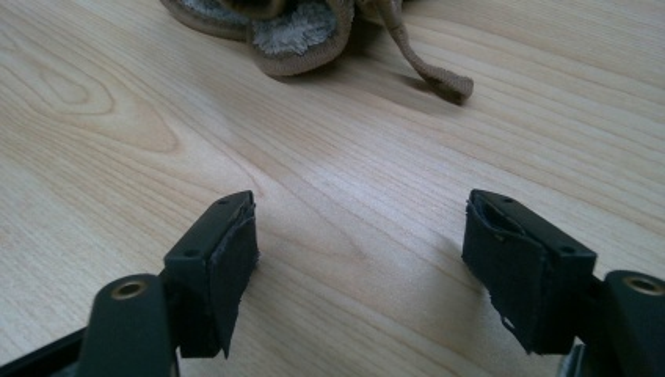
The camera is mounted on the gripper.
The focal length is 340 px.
Give an estimate of the distance between the surface at (x=408, y=79) and the surface at (x=342, y=204).
[A] 0.04 m
[B] 0.07 m
[C] 0.19 m
[D] 0.11 m

B

Estimate how far from the lens the surface at (x=408, y=79) is.
[A] 0.15 m
[B] 0.08 m
[C] 0.04 m
[D] 0.02 m

A

Could you estimate how far the surface at (x=88, y=162) is from the camera?
[A] 0.07 m
[B] 0.23 m
[C] 0.13 m

C

How far does the camera sit from the surface at (x=107, y=96)?
[A] 0.05 m
[B] 0.10 m
[C] 0.07 m
[D] 0.14 m

D

Can you tell how far the surface at (x=328, y=233) is from the camera?
[A] 0.11 m
[B] 0.20 m

A

What depth does the camera see the surface at (x=518, y=87) at?
[A] 0.14 m
[B] 0.02 m
[C] 0.04 m
[D] 0.08 m

A

